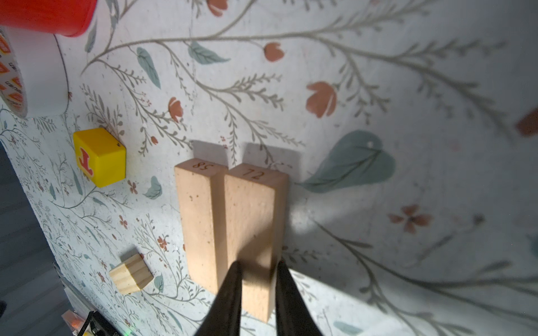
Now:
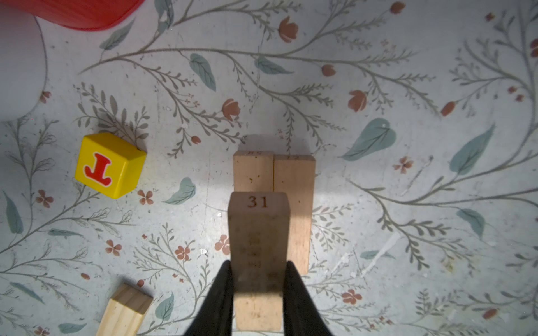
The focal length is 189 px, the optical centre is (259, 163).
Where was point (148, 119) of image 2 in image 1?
[122, 117]
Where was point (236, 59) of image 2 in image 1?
[172, 49]
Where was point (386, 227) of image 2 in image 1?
[375, 303]
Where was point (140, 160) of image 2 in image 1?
[118, 155]
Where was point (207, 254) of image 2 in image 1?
[178, 252]
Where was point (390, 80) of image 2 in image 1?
[383, 59]
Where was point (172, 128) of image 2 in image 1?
[137, 127]
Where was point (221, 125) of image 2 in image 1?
[170, 127]
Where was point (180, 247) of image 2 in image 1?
[160, 237]
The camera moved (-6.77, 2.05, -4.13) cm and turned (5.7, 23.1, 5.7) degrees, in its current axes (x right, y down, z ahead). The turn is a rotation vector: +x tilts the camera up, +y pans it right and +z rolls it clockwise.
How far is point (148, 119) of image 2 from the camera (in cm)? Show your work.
Same point in image 1: (122, 117)
Lens distortion: small
Without the rotation = (122, 117) rotated by (-5.7, -23.1, -5.7) degrees = (-56, 143)
Shift in x = -56 - 148 = -204 px
Pixels from centre = -56 - 259 = -315 px
Depth = (focal length * move right - pixels from centre * move ahead) / shift = (189 * (-6.77) - (-315) * (-4.13)) / (-204) = (-1279.53 - 1300.95) / (-204) = -2580.48 / (-204) = 12.6 cm
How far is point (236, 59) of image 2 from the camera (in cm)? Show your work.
Same point in image 1: (172, 49)
Lens distortion: small, but non-square pixels can throw off triangulation
Estimated depth ~ 11.4 cm
